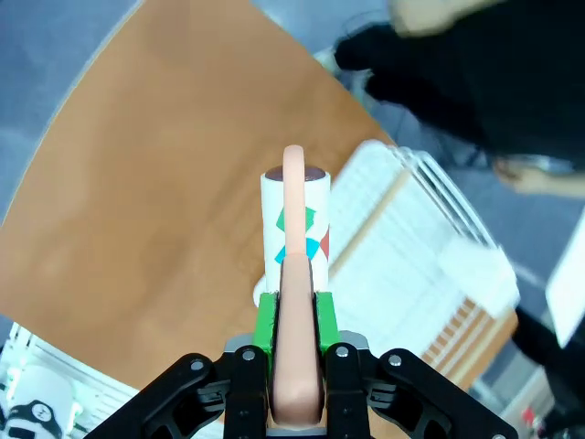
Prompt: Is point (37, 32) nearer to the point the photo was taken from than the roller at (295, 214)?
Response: No.

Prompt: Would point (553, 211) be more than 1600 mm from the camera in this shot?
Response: Yes.

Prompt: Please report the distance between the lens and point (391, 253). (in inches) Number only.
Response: 22.2

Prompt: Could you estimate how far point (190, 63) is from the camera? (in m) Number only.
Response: 0.375

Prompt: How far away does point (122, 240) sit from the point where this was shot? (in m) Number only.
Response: 0.412

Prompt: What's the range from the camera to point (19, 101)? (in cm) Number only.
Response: 84.4

